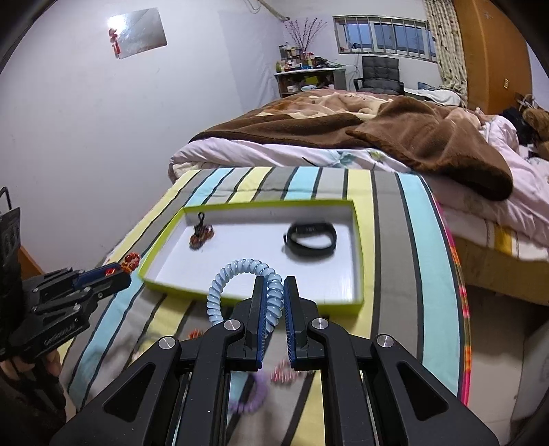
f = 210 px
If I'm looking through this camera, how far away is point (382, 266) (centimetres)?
Roughly 22.4 centimetres from the viewpoint.

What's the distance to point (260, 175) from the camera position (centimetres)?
It's 41.8 centimetres away.

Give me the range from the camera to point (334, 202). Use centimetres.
Around 27.8 centimetres.

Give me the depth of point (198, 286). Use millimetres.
Depth: 251 millimetres.

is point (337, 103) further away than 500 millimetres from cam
Yes.

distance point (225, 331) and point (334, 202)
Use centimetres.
About 24.2 centimetres, straight-line.

